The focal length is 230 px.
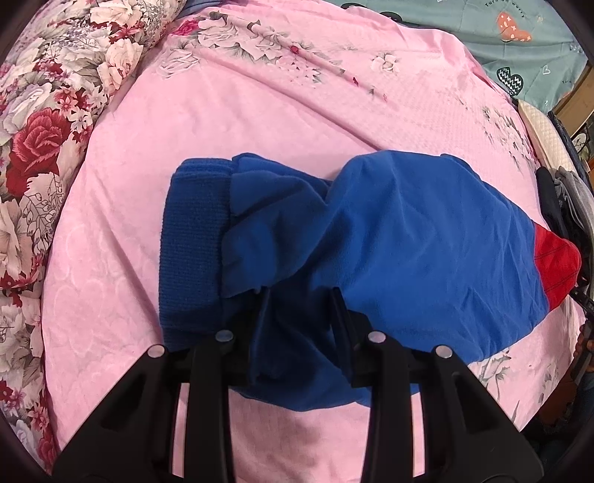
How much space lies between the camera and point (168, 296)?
0.090 metres

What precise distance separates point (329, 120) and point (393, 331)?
190mm

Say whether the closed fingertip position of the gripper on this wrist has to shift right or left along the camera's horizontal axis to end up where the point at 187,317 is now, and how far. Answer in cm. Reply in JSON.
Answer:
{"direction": "left", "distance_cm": 4.9}

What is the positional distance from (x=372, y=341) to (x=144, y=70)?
0.362 m

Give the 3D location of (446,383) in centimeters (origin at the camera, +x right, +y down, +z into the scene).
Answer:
(4.6, 4.5, 4.8)

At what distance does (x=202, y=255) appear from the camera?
0.308 feet

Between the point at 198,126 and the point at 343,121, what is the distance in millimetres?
138

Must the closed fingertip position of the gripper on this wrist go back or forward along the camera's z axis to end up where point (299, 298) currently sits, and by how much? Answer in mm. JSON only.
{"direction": "back", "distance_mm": 24}

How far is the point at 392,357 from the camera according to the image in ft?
0.203

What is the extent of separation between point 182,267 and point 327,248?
0.068 meters

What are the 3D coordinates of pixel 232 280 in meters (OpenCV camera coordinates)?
(-0.028, 0.019, 0.094)

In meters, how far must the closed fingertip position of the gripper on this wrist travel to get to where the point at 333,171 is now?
0.108

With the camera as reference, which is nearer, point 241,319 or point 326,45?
point 241,319

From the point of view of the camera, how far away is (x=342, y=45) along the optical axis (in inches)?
10.10

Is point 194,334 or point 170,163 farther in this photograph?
point 170,163

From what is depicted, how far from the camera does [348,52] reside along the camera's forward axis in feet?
0.818

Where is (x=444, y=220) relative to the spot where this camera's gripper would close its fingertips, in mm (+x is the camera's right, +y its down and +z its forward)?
(109, -47, 12)

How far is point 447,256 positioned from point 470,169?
0.100 meters

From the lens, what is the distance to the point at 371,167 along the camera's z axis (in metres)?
0.121

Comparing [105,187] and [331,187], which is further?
[105,187]

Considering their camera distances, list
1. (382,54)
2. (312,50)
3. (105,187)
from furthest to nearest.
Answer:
(382,54) → (312,50) → (105,187)

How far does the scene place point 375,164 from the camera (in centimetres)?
12.2

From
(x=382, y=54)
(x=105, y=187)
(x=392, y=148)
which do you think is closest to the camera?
(x=105, y=187)

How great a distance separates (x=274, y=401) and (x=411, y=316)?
0.092 metres

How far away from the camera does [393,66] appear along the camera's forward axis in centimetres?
26.2

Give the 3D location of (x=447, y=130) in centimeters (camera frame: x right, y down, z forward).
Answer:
(21.2, -14.9, 24.3)

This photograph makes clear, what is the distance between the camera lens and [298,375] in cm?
9.3
